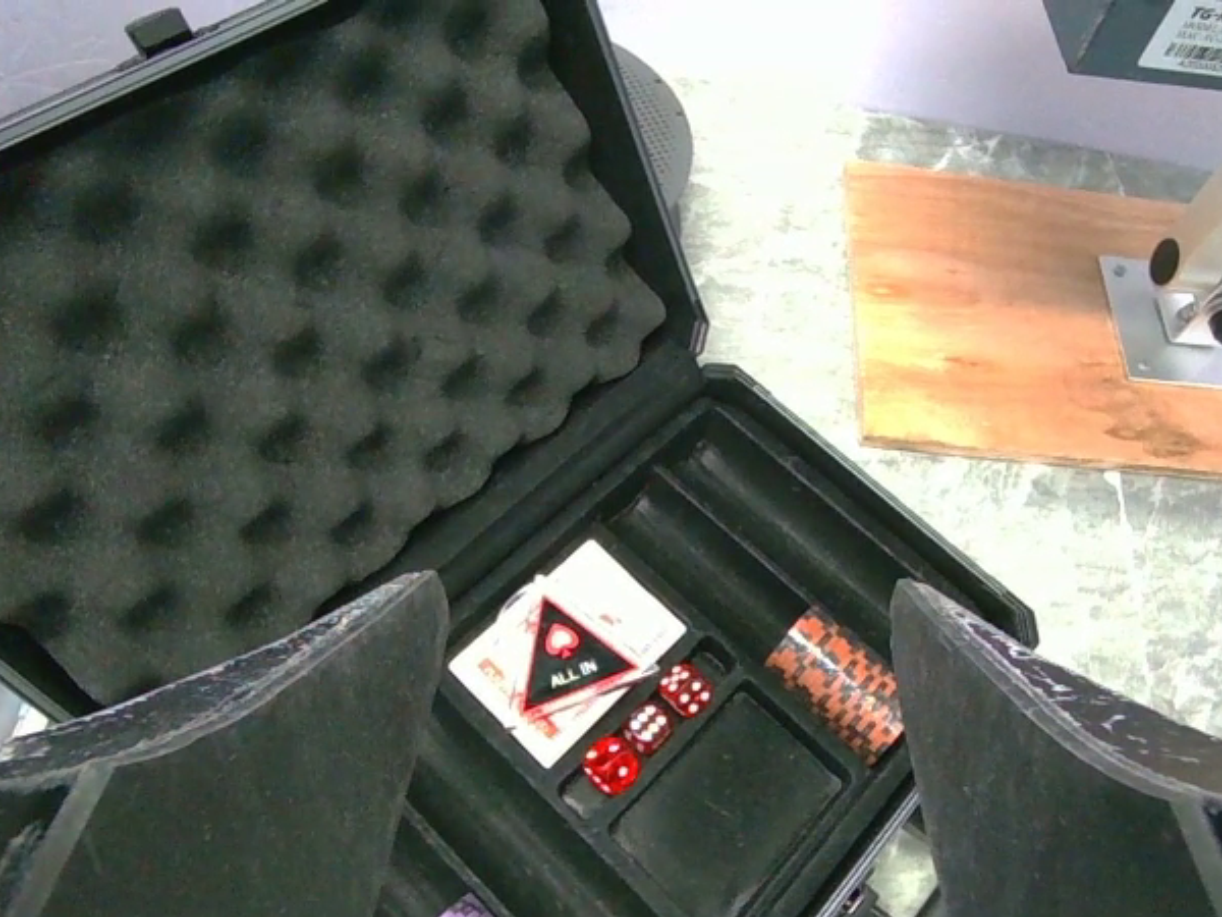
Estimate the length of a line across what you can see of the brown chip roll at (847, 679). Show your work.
True size: about 3.7 cm
Edge pixels: (816, 711), (873, 654)
Apparent size = sqrt((873 - 816)^2 + (711 - 654)^2) = 81 px
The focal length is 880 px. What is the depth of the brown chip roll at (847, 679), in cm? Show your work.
Depth = focal length * true size / apparent size = 880 * 3.7 / 81 = 40.2 cm
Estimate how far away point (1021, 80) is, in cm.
62.3
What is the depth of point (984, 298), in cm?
55.8
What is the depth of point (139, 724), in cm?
8.2
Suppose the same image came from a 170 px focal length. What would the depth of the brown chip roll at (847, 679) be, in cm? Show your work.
Depth = focal length * true size / apparent size = 170 * 3.7 / 81 = 7.8 cm
